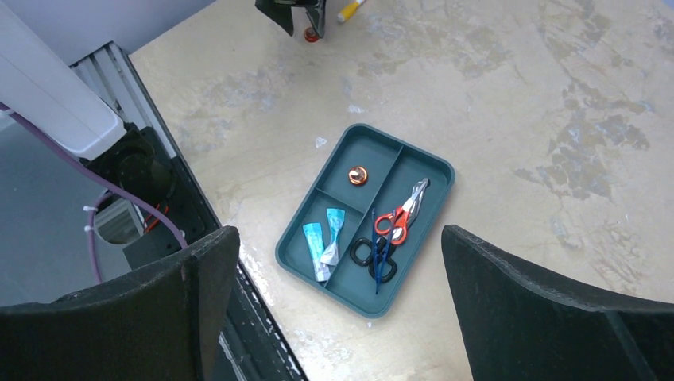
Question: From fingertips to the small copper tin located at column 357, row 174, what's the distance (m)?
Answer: 0.319 m

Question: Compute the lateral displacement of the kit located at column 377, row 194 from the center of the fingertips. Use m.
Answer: Right 0.046 m

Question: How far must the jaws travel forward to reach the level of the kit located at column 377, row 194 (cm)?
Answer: 19.9 cm

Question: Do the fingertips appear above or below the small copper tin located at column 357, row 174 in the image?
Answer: Below

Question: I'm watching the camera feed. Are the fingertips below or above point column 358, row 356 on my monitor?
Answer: Above

